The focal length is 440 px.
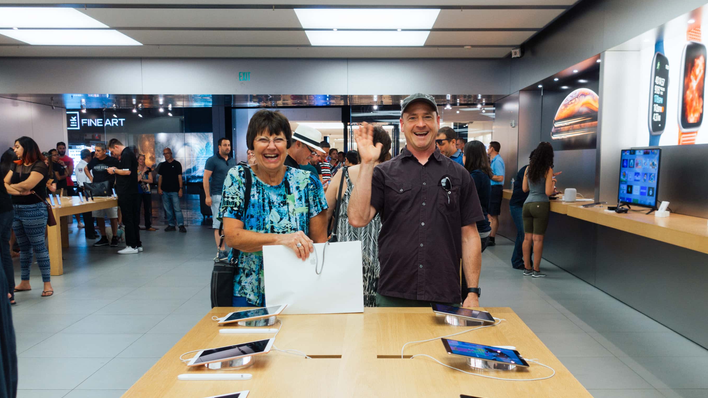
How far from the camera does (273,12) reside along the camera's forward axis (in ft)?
18.7

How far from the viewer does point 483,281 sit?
17.2 ft

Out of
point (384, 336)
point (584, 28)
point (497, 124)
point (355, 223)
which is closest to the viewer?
point (384, 336)

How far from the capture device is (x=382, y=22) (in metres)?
6.00

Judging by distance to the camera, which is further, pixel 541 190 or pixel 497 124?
pixel 497 124

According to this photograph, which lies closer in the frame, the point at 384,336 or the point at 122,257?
the point at 384,336

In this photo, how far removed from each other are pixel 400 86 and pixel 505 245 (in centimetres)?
346

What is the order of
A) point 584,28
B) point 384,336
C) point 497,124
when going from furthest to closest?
1. point 497,124
2. point 584,28
3. point 384,336

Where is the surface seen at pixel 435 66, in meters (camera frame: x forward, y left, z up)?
(8.24, -1.51, 2.47)

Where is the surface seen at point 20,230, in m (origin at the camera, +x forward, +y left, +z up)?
(4.92, 3.64, -0.35)

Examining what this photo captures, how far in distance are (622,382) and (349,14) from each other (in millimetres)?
4906

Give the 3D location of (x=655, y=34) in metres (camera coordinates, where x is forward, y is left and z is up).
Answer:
(4.20, -2.89, 1.57)

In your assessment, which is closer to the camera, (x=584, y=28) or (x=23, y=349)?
(x=23, y=349)

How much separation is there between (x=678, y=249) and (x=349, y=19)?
455cm

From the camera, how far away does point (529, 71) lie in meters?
7.11

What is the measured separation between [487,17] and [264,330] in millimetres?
5454

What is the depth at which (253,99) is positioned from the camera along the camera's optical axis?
28.8 feet

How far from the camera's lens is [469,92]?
827 cm

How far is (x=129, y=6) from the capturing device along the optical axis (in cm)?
546

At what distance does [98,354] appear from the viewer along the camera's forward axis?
3360 mm

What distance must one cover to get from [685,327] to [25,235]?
6562 millimetres

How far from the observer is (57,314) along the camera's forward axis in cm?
430

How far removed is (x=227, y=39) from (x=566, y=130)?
17.6 ft
